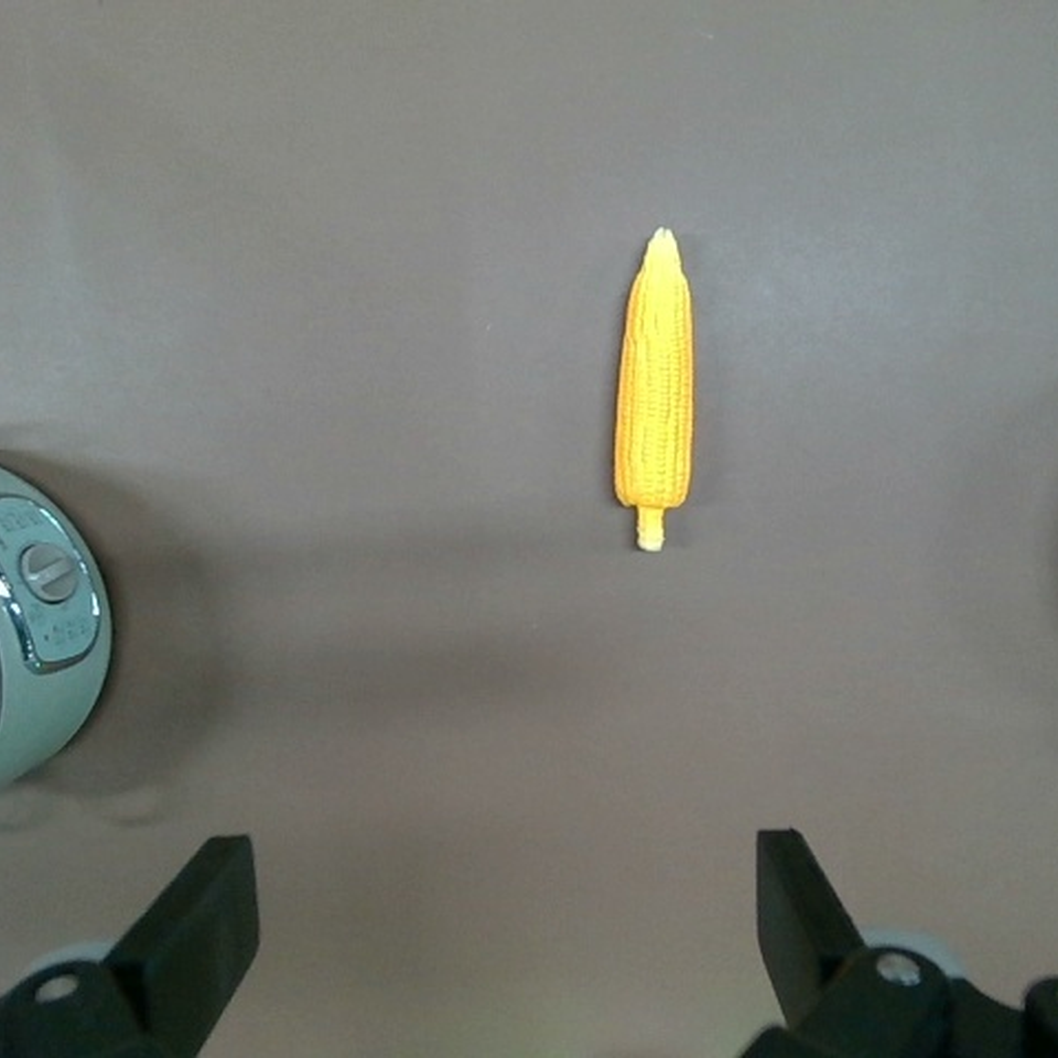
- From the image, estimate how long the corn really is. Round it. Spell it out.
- eight inches
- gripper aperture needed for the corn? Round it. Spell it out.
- two inches
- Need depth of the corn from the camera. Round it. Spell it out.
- twenty-one inches
